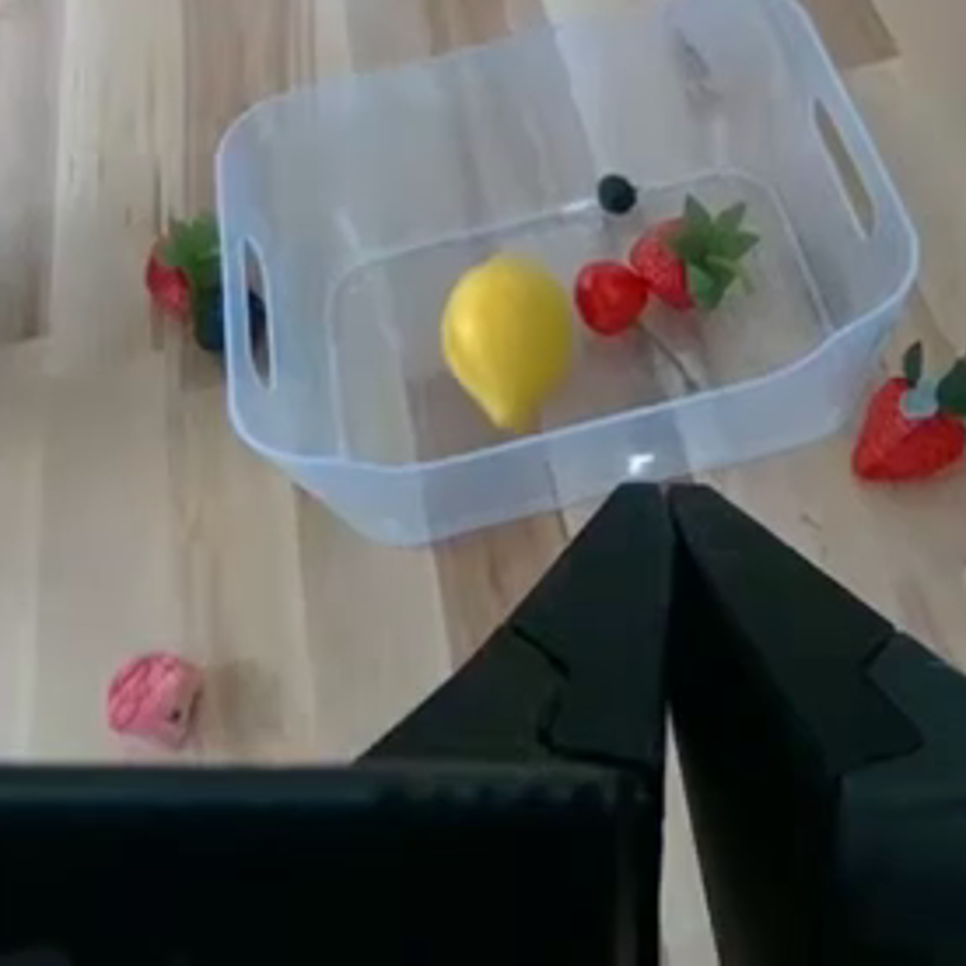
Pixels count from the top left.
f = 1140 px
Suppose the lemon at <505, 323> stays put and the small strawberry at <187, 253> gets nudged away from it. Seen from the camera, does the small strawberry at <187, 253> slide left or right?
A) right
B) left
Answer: B)
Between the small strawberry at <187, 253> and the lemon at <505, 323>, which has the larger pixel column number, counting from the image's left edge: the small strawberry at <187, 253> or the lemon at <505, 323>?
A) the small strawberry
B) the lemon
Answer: B)
